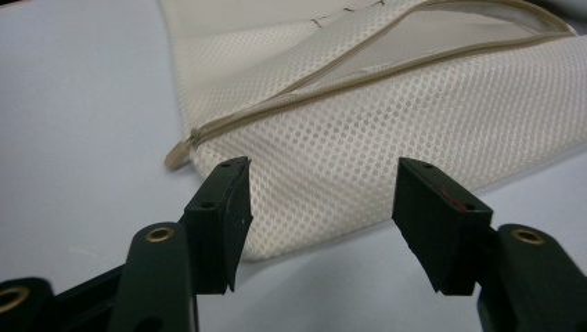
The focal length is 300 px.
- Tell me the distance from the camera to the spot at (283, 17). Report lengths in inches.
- ~11.2 in.
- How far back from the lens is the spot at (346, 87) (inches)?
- ~6.4 in.
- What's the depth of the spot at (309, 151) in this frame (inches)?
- ~5.8 in.
